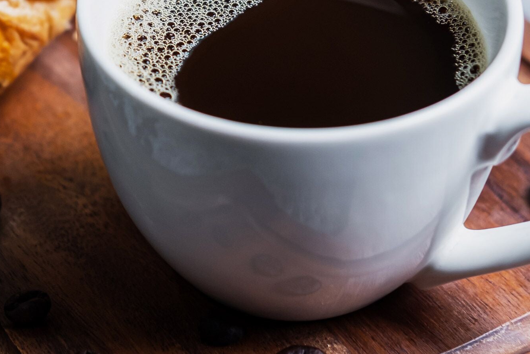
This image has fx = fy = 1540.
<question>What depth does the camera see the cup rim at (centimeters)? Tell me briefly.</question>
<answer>Approximately 27.6 centimeters.</answer>
